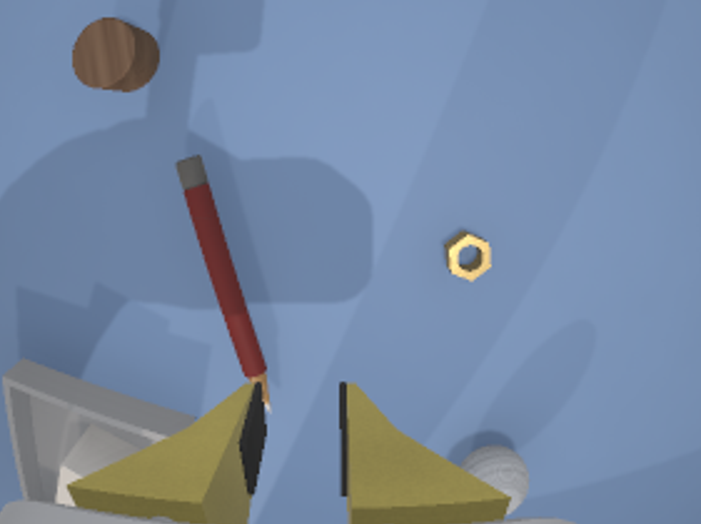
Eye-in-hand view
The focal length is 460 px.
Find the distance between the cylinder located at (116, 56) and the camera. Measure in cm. Approximately 15.7 cm
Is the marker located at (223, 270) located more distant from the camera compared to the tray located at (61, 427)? Nope
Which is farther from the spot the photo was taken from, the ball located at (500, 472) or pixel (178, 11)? The ball located at (500, 472)
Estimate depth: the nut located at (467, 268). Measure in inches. Approximately 8.2 in
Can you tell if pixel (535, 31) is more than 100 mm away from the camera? Yep
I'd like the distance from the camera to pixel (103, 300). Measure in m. Approximately 0.217 m
